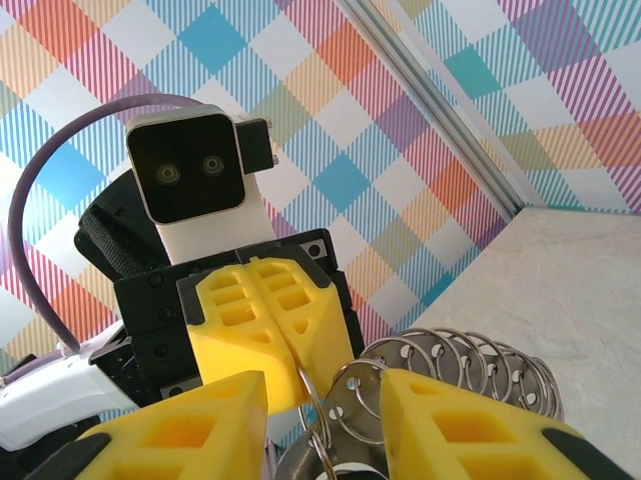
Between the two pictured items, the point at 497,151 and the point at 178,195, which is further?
the point at 497,151

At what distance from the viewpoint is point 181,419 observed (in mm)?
72

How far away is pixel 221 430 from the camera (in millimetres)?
65

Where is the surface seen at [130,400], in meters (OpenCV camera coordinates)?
(-0.136, 0.117, 0.287)

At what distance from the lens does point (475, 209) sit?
2.806ft

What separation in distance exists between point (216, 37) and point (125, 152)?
10.31 inches

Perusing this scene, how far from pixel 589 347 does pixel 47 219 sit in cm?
84.9

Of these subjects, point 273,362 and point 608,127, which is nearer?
point 273,362

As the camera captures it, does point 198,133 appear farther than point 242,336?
Yes

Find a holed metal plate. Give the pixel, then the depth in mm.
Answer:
(349, 402), 117 mm

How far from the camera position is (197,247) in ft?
0.58

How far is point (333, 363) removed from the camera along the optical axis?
4.65 inches

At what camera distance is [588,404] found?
1.429ft

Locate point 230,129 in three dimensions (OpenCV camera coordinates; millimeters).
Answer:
(-35, -46, 161)

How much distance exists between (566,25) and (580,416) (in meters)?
0.46

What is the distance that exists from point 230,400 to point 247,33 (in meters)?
0.76

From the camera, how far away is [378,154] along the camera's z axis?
2.589 ft

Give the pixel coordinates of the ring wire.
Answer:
[313,394]

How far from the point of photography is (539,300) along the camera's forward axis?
23.48 inches
